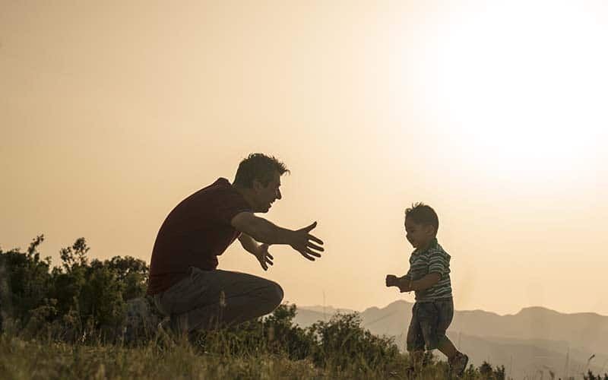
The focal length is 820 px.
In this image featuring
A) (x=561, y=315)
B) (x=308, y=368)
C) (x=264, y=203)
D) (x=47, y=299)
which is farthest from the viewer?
(x=47, y=299)

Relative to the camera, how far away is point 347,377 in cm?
671

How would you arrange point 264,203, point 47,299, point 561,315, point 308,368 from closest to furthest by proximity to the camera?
point 308,368, point 264,203, point 561,315, point 47,299

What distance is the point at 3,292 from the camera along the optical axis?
9539mm

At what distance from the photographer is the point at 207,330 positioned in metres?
8.11

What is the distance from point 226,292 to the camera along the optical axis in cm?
802

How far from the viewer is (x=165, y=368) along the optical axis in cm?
551

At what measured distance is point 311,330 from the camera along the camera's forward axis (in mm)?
34594

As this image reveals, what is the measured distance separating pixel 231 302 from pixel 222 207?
3.07ft

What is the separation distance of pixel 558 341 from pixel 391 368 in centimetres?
181

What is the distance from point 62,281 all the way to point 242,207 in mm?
29717

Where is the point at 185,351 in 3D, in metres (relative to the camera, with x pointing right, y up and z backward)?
(-0.87, -1.17, -5.94)

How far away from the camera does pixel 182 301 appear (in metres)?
8.02

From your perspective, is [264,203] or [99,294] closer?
[264,203]

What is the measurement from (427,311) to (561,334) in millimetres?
1481

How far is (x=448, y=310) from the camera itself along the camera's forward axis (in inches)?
361

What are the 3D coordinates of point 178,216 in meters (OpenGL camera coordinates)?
(-1.28, -0.27, -8.30)

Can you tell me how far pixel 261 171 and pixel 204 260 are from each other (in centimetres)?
108

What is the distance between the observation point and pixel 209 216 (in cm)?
812

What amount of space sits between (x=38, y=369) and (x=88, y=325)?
7.96ft

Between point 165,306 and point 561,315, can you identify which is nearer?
point 165,306

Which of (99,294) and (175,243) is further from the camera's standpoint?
(99,294)

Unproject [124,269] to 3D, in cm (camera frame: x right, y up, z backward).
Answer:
(-985, -435, -4472)
